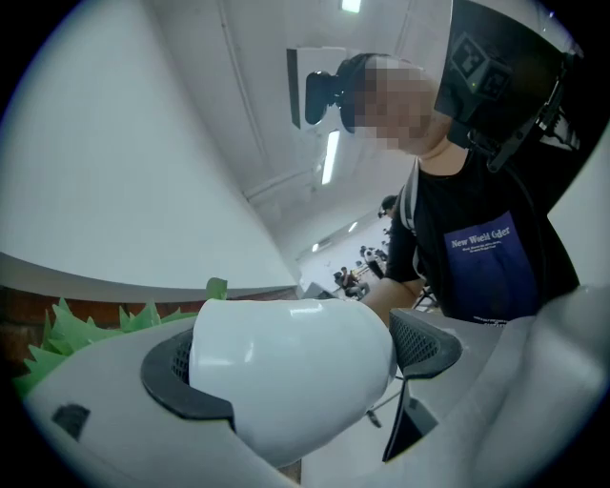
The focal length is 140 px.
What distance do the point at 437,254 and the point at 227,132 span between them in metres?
2.094

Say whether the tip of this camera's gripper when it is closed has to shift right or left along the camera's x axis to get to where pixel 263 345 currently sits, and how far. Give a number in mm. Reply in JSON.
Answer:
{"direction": "left", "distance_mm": 27}

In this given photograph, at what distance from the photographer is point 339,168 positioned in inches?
101.87

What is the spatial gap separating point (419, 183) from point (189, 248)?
517 millimetres

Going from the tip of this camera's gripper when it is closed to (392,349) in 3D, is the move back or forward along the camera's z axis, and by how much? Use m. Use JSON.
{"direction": "back", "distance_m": 0.049}

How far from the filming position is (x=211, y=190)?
570 millimetres

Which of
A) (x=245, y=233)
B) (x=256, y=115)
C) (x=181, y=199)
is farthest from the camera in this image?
(x=256, y=115)

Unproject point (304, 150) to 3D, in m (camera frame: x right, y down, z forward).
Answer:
(-0.100, -1.490, 2.071)

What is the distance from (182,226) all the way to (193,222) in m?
0.060

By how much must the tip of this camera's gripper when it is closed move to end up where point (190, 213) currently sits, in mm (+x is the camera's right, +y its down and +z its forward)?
(-353, -140, 229)

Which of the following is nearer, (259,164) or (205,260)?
(205,260)

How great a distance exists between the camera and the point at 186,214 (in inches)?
12.47

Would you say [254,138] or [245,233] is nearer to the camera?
[245,233]

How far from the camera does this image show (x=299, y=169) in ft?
6.717

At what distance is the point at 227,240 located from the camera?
0.536 metres

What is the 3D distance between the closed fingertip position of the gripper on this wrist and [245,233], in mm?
862

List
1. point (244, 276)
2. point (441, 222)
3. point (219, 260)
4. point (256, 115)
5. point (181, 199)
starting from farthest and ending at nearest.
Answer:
point (256, 115) > point (244, 276) > point (219, 260) > point (181, 199) > point (441, 222)

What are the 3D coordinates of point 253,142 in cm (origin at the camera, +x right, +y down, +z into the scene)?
(-76.2, -133.4, 160.8)

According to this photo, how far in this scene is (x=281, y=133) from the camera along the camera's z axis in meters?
1.695

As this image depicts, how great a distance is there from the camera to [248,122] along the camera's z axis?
132.6 cm

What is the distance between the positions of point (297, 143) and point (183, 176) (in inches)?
80.25

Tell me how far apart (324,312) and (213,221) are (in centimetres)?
56.3

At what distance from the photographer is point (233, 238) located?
0.606 meters

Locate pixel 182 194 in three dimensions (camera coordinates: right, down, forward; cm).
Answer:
(-36.9, -13.9, 32.4)

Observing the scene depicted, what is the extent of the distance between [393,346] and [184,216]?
46.4 centimetres

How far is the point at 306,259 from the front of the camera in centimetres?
384.9
